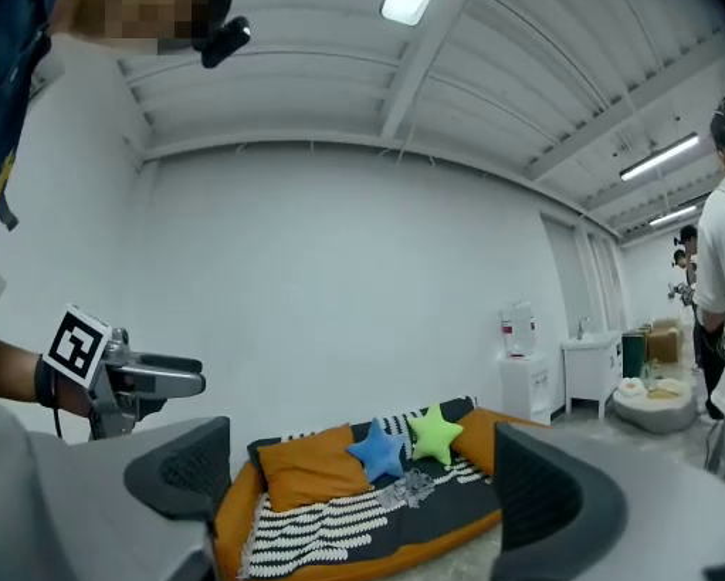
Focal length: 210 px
Query: Of the surface at (285, 239) and the shorts at (413, 487), which lies nearer to the camera?
Result: shorts at (413, 487)
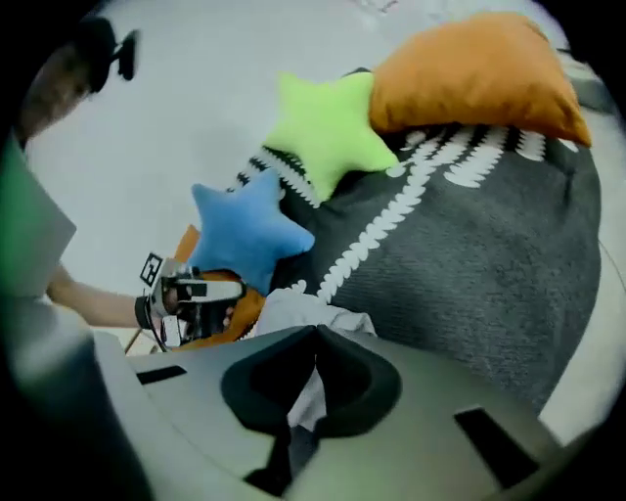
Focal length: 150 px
Query: Of the surface at (285, 189) and the green star cushion at (328, 133), which lies nearer to the camera?
Result: green star cushion at (328, 133)
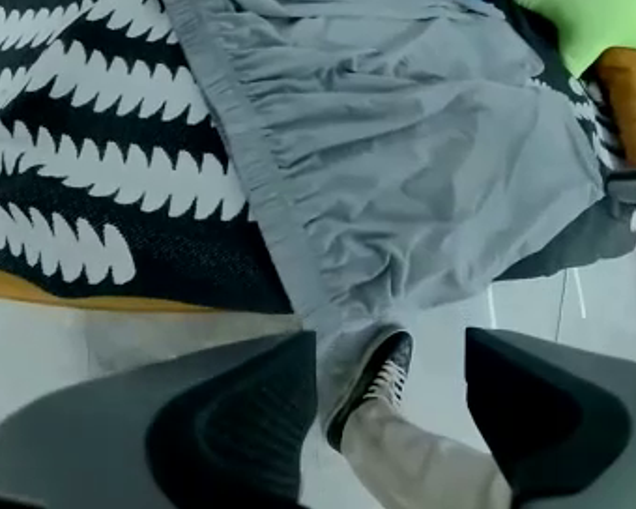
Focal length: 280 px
Query: Of the shoe at (373, 380) and the shorts at (393, 130), which lies nearer to the camera?
Result: shorts
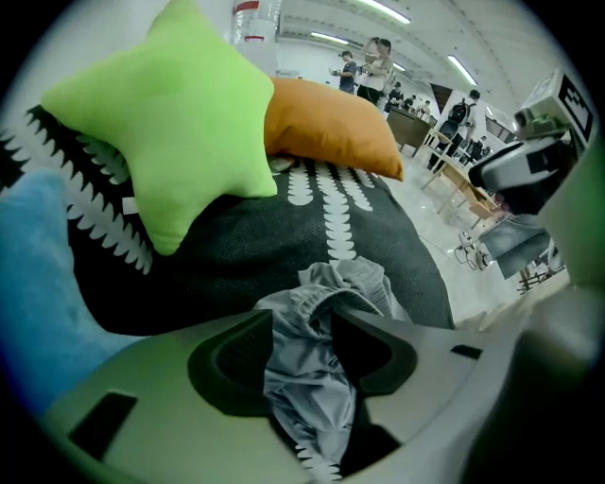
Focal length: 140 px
Query: Of the surface at (308, 163) and the surface at (428, 236), which lies nearer to the camera?
Result: surface at (308, 163)
